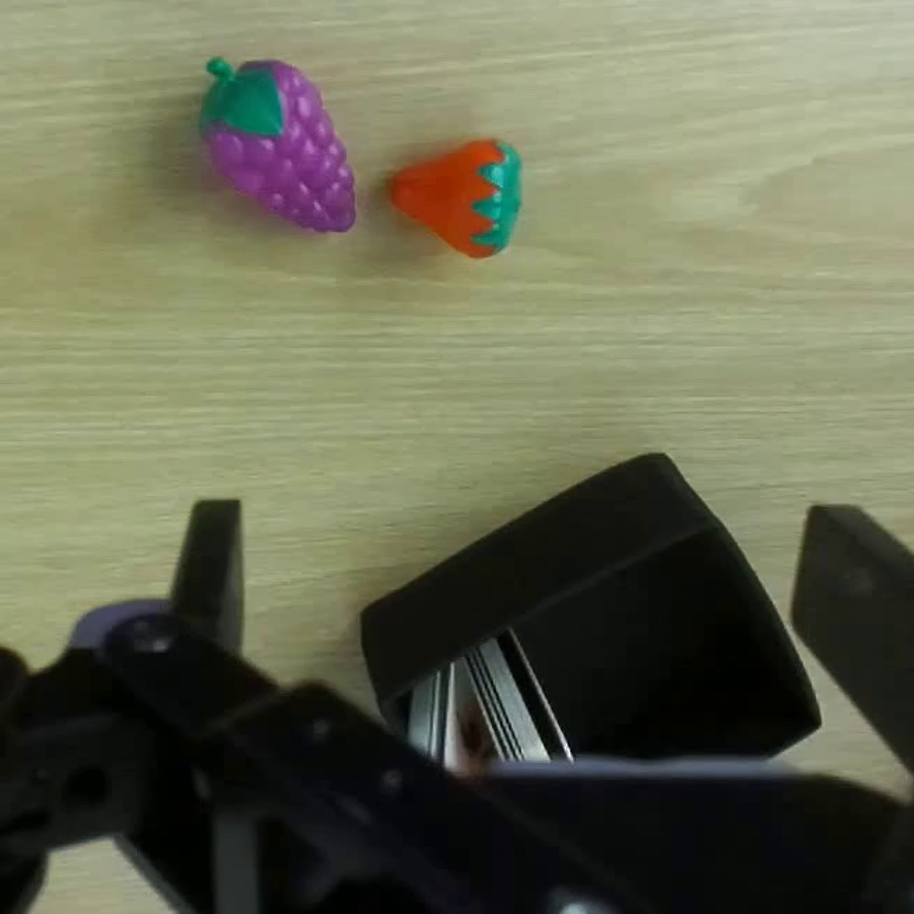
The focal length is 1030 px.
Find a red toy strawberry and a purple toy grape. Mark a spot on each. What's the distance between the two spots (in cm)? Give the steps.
Red toy strawberry: at (463, 199), depth ~ 38.6 cm
Purple toy grape: at (285, 153), depth ~ 36.8 cm
Difference in the image plane ~ 6.7 cm
Depth difference = 38.6 - 36.8 = 1.8 cm
Straight-line distance = sqrt(difference in the image plane**2 + depth difference**2) = sqrt(6.7**2 + 1.8**2) = 6.9 cm
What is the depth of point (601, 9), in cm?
39.8
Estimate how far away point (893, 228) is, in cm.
44.6
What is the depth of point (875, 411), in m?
0.483
